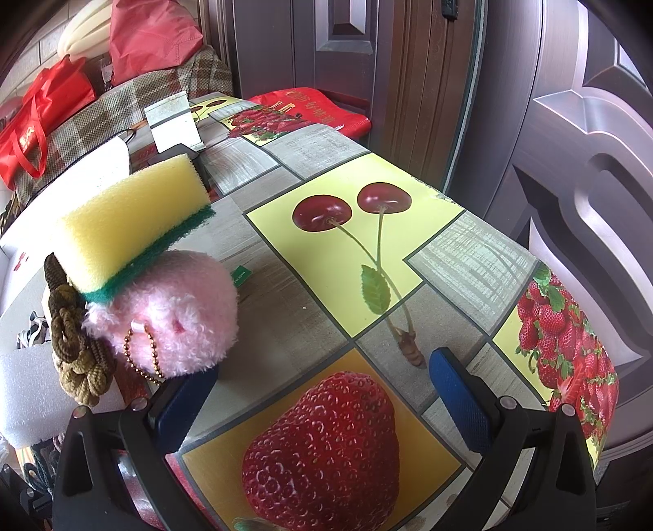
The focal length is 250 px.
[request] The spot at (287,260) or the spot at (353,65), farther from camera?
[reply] the spot at (353,65)
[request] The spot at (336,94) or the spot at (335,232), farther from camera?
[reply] the spot at (336,94)
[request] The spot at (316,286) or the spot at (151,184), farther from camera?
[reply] the spot at (316,286)
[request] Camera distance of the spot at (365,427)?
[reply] 9.1 cm
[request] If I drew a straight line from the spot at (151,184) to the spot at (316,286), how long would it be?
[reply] 9.2 cm
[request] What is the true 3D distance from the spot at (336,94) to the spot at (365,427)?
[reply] 66.6 cm
